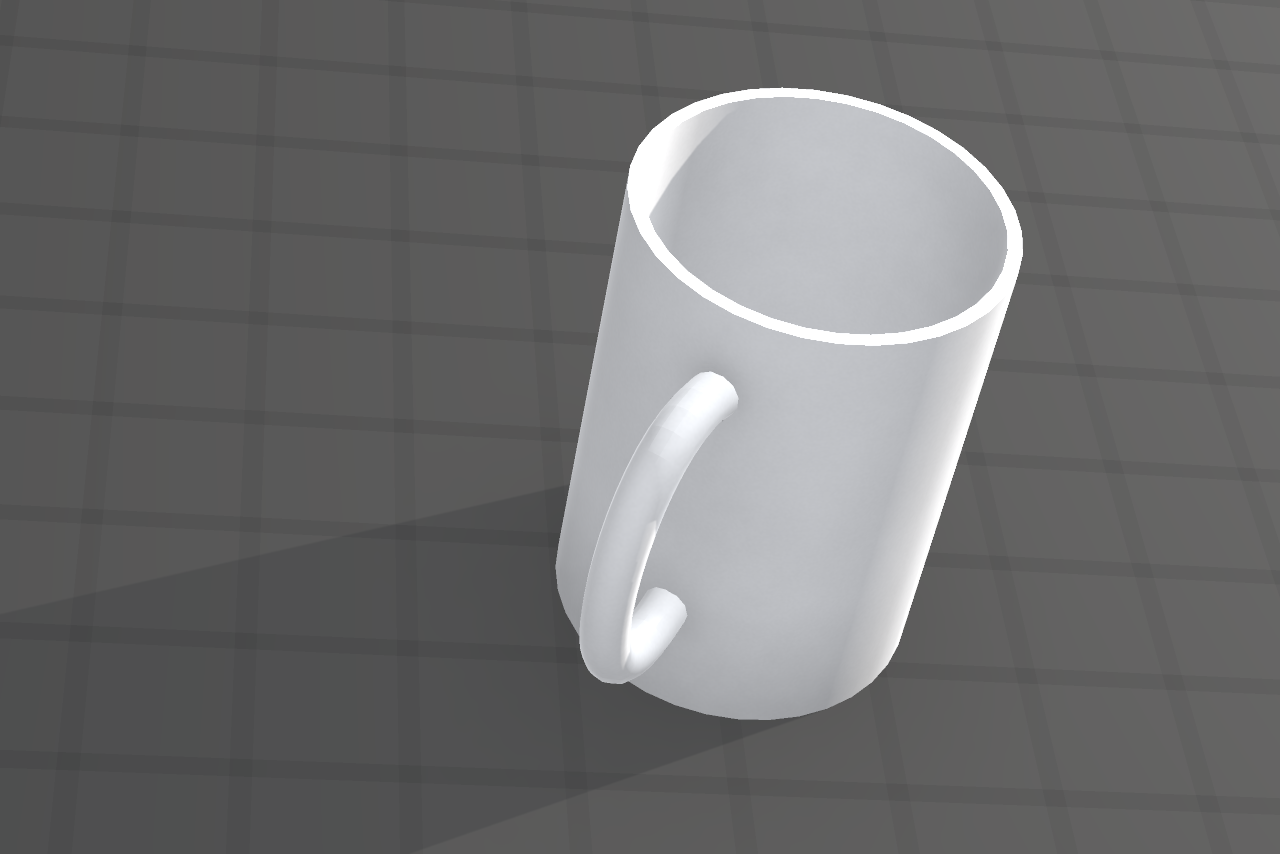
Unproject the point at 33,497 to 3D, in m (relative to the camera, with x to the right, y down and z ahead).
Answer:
(-0.131, 0.015, 0.589)

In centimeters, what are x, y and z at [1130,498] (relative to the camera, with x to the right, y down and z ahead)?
(11.5, 1.7, 64.2)

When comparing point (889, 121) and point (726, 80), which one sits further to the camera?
point (726, 80)

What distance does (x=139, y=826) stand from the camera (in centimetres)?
53.1

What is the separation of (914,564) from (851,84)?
0.218 m

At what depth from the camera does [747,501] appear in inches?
20.91

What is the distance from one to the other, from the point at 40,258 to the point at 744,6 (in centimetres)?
22.3

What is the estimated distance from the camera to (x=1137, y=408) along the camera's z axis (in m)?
0.666

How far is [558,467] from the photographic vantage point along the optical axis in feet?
2.036

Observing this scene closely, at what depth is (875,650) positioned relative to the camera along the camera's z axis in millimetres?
577

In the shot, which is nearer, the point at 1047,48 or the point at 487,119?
the point at 487,119

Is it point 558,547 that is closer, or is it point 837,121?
point 837,121

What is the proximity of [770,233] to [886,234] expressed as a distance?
25 millimetres

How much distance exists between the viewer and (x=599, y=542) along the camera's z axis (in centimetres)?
50.5

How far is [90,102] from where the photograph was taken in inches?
27.19

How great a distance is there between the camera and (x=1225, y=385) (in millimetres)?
678

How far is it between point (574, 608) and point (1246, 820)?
14.9 centimetres

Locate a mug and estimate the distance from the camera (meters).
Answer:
(777, 403), 0.513 meters
